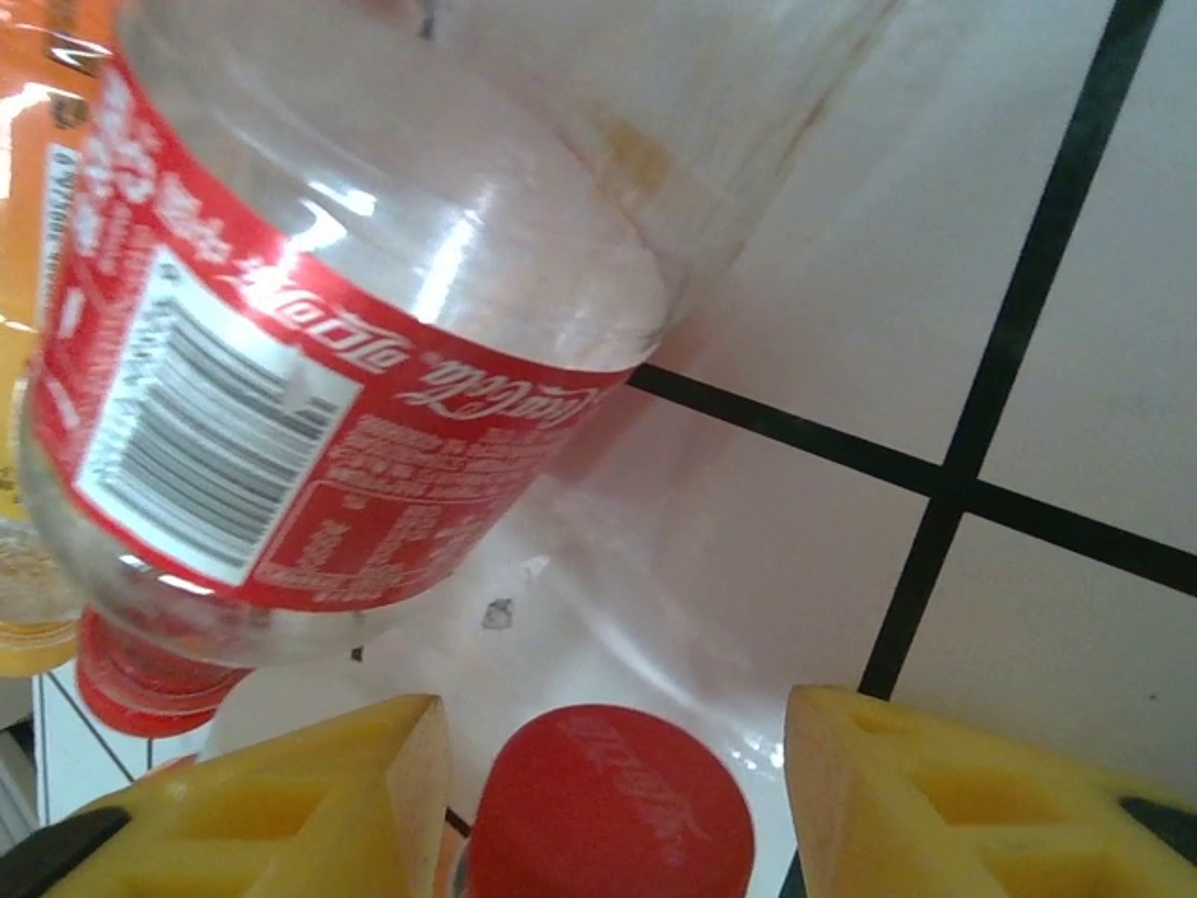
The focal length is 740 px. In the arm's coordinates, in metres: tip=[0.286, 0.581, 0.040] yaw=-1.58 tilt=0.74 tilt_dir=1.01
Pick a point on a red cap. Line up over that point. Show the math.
Red cap: pixel (608, 824)
Spot straight below the gripper: (614, 729)
Error right in the picture ≈ 0.012 m
Error up in the picture ≈ 0.000 m
Picture right, in the arm's axes = (cos(yaw), sin(yaw)) = (cos(-1.58), sin(-1.58)) = (-0.009, -1.000)
Picture up, in the arm's axes = (-sin(yaw), cos(yaw)) = (1.000, -0.009)
Move = error right × picture right + error up × picture up = 0.012 × (-0.009, -1.000) + 0.000 × (1.000, -0.009) = (0.000, -0.012) m
Target = tip + move = (0.286, 0.581) + (0.000, -0.012) = (0.286, 0.569) m
Length of the move = √(0.000² + (-0.012)²) = 0.012 m
Lined up before moving (within 0.02 m)? 0.012 < 0.02, so yes
